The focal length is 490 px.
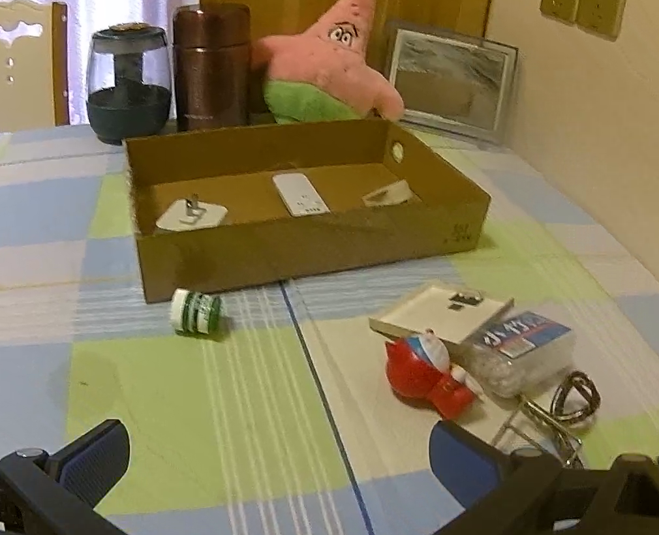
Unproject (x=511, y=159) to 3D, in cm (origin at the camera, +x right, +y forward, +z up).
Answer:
(29.5, 73.8, 17.6)

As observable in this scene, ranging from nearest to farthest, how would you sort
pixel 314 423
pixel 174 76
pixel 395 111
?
pixel 314 423 → pixel 174 76 → pixel 395 111

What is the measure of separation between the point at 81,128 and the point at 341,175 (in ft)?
1.36

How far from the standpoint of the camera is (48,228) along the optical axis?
1.456 feet

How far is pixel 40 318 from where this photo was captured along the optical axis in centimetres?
34.2

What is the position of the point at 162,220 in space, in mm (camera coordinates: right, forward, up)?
(-149, 422, 44)

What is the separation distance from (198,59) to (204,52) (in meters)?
0.01

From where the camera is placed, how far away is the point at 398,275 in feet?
1.47

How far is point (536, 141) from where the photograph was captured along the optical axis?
720 mm

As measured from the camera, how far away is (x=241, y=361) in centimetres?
34.1

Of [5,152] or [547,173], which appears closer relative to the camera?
[5,152]

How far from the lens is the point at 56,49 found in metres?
1.02

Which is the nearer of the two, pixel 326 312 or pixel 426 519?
pixel 426 519

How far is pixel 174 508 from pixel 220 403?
83 mm

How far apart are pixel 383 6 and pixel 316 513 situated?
2.425 feet

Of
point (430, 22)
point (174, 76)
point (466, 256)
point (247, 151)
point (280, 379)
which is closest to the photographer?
point (280, 379)

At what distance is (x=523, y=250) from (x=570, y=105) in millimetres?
292

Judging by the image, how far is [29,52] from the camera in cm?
101.9

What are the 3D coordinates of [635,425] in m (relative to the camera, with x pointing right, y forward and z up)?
(0.252, 0.325, -0.121)

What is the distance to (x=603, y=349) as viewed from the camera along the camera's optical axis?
39.7 cm

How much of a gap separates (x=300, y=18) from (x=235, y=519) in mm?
693

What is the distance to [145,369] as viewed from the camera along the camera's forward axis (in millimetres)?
321

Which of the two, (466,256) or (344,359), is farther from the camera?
(466,256)
